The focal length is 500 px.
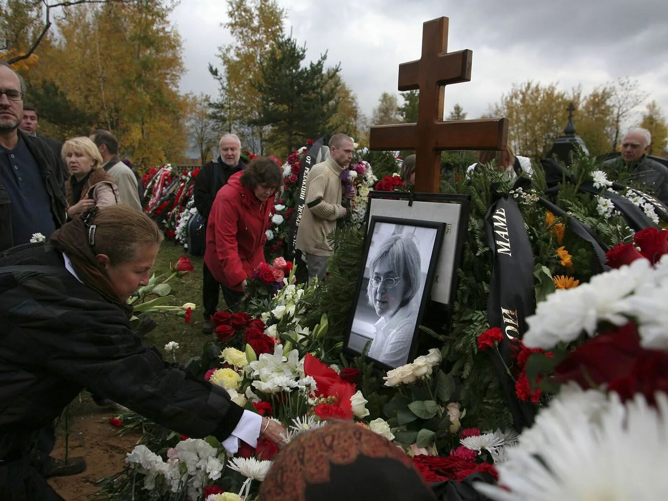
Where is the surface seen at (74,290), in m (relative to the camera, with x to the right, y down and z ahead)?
(-0.87, 0.13, 1.69)

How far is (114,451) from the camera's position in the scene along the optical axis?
328cm

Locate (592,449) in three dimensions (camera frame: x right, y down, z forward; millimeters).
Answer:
(275, 212, 530)

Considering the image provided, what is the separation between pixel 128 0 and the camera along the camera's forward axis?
1064 cm

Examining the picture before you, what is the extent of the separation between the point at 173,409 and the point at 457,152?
6.76 metres

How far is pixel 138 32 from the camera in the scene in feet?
80.4

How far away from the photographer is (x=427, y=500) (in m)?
0.93

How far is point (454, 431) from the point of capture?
1845 millimetres

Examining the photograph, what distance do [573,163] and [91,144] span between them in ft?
11.4

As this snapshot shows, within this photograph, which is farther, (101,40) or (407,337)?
(101,40)

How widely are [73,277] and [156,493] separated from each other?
887 millimetres

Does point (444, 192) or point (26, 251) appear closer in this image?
point (26, 251)

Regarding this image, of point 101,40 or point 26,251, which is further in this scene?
point 101,40

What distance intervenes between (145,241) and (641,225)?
214cm

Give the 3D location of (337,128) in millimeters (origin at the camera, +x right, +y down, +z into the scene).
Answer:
(178, -5493, 22563)

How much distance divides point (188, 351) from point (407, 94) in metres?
28.2

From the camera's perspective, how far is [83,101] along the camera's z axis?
2615cm

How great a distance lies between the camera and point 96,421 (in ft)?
12.0

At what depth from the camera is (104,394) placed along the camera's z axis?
5.46 feet

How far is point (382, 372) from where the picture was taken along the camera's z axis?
217 cm

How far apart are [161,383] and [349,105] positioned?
38640 millimetres

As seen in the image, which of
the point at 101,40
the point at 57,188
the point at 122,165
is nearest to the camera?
the point at 57,188

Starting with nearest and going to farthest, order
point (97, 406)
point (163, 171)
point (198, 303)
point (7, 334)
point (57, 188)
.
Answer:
point (7, 334) → point (57, 188) → point (97, 406) → point (198, 303) → point (163, 171)
